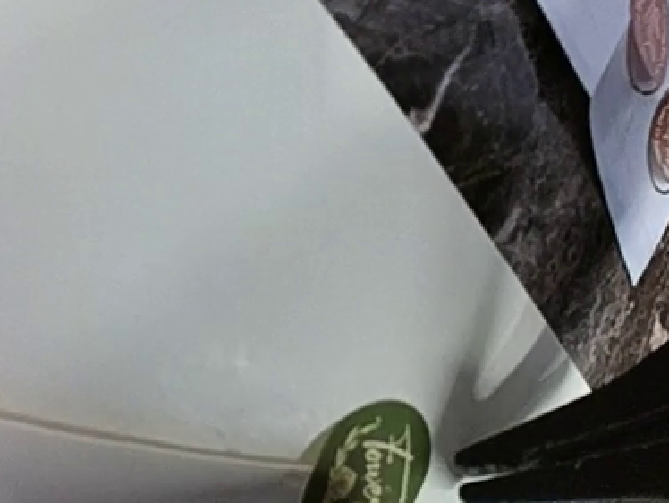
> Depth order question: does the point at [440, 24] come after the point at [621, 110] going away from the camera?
no
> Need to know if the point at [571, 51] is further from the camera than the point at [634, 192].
no
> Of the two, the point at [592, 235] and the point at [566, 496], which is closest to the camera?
point at [566, 496]
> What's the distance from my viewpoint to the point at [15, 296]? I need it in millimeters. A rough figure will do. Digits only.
70
